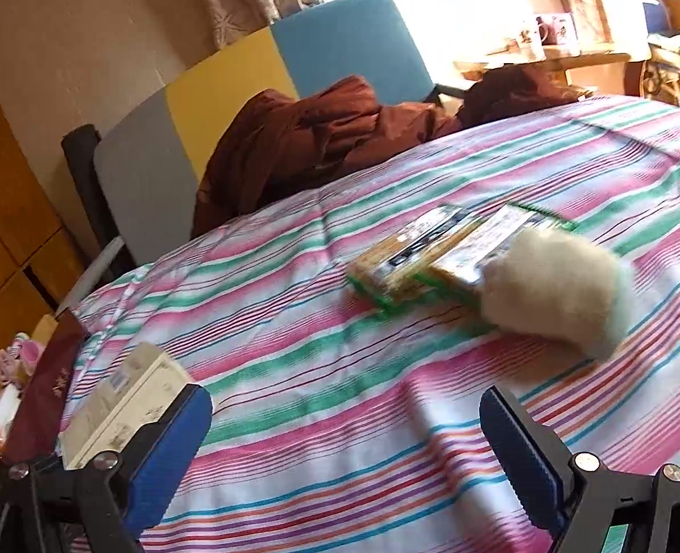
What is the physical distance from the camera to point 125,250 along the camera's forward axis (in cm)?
107.0

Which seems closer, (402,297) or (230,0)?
(402,297)

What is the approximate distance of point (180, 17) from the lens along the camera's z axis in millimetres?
915

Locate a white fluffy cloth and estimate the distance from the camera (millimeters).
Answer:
(556, 285), 133 millimeters

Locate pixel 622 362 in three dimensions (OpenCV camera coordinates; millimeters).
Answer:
(132, 39, 120)

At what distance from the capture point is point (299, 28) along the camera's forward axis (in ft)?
2.699

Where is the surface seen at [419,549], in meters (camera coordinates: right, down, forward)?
(0.029, 0.102, 0.099)

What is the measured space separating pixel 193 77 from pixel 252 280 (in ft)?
2.943

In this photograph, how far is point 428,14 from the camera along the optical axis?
2.914 ft

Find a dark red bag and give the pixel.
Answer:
(50,388)

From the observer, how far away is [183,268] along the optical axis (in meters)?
0.417

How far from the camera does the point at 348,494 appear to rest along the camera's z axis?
0.130 meters

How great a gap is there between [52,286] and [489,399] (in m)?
1.604

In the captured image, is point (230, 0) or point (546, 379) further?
point (230, 0)

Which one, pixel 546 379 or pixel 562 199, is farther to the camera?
pixel 562 199

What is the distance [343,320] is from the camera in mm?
233

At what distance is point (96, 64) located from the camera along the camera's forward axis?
3.097 feet

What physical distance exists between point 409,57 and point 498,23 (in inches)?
18.05

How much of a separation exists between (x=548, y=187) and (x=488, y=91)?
291 millimetres
